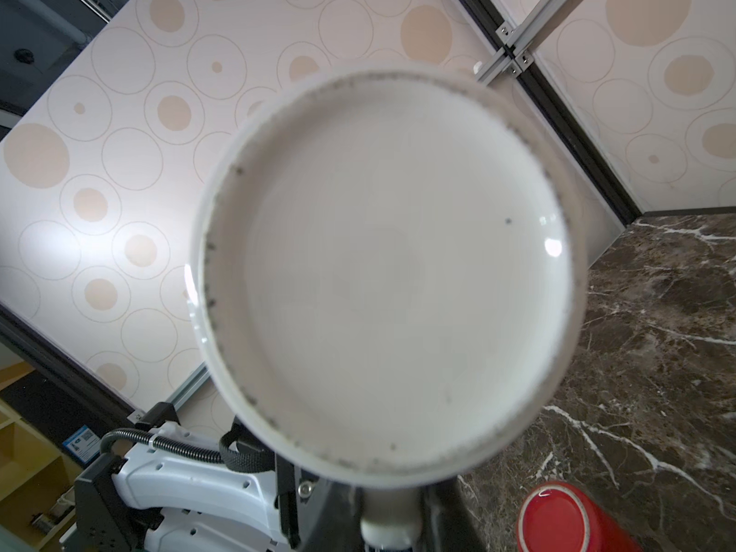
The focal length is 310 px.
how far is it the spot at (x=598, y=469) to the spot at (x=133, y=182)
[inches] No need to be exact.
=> About 33 inches.
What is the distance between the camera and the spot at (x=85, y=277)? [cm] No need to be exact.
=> The spot at (x=85, y=277) sits about 63 centimetres away.
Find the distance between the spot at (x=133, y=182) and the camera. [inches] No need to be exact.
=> About 24 inches from the camera.
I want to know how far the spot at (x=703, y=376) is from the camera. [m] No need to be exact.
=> 0.32 metres, roughly.
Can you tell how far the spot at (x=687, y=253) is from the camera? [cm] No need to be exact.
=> Looks like 45 centimetres.
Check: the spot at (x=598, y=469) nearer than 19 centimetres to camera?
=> nope
